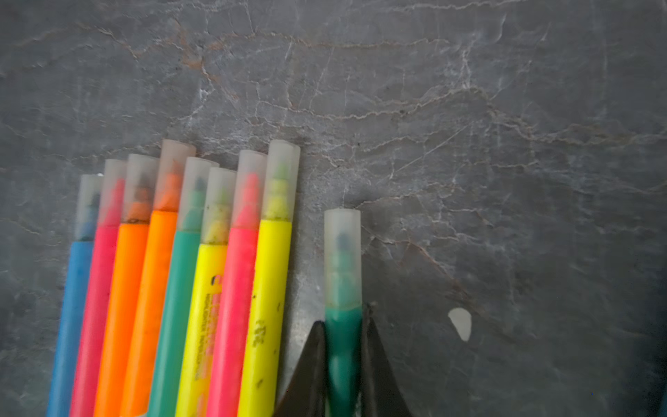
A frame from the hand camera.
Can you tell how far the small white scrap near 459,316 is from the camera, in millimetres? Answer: 99 mm, roughly.
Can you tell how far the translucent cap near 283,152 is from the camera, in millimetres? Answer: 112 mm, roughly.
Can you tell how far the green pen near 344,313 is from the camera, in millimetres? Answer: 88 mm, roughly.
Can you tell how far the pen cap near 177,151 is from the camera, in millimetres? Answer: 125 mm, roughly.
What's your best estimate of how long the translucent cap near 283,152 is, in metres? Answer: close to 0.035 m
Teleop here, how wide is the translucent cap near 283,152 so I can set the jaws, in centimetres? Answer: My estimate is 1.4 cm.
